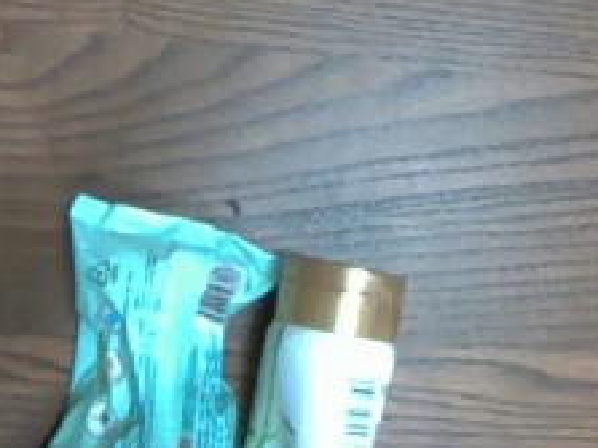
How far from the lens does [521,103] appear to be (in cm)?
37.3

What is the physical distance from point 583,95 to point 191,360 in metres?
0.20

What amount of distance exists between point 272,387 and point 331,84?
12.7 centimetres

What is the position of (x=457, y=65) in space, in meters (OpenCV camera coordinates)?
(0.069, -0.069, 0.370)

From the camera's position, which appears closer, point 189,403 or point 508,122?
point 189,403

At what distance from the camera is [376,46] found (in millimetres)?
367

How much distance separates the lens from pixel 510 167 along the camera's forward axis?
14.62 inches

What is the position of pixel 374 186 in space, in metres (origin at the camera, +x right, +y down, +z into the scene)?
(0.032, -0.016, 0.365)

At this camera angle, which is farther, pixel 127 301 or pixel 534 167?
pixel 534 167

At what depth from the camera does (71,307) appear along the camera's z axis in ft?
1.15

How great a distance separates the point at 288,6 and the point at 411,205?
9.8 cm

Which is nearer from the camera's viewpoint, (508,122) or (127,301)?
(127,301)

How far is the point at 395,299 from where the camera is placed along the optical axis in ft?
1.07

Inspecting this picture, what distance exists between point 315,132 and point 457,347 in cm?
10.8

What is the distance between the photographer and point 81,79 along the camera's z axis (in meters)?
0.35

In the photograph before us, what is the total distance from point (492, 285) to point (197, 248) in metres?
0.13

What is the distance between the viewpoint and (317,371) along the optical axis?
31.1 centimetres

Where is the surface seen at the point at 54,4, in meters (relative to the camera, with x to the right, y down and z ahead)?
(-0.097, -0.089, 0.354)

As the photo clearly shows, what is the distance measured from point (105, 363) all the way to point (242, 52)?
0.439 feet

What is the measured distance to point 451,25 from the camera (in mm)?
370

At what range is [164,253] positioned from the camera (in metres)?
0.33
